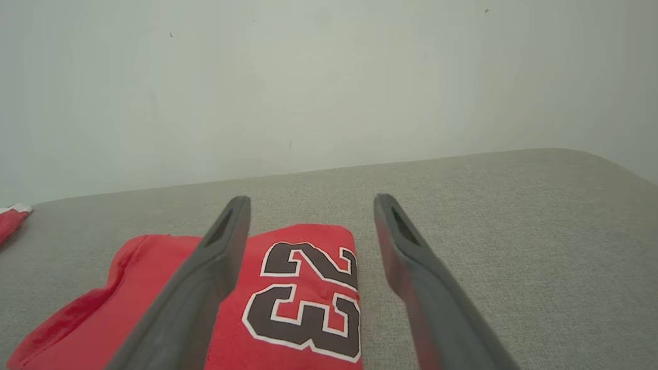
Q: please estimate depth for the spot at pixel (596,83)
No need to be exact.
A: 568 mm.
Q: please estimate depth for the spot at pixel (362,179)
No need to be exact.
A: 439 mm.
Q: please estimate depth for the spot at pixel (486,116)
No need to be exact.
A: 606 mm.
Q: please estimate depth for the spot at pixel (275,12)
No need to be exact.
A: 558 mm.
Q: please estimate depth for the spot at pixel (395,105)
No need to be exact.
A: 609 mm.
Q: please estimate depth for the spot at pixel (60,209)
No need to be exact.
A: 501 mm.
